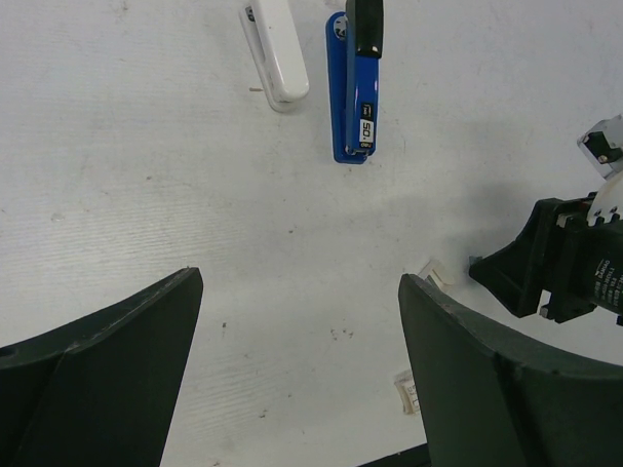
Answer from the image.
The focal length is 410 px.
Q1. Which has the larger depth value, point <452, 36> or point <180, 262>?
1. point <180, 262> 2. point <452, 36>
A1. 2. point <452, 36>

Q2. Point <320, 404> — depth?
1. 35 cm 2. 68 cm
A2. 1. 35 cm

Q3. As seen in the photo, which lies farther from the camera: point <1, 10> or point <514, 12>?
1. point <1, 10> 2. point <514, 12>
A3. 2. point <514, 12>

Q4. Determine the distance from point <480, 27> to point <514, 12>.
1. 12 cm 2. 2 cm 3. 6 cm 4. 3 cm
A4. 3. 6 cm

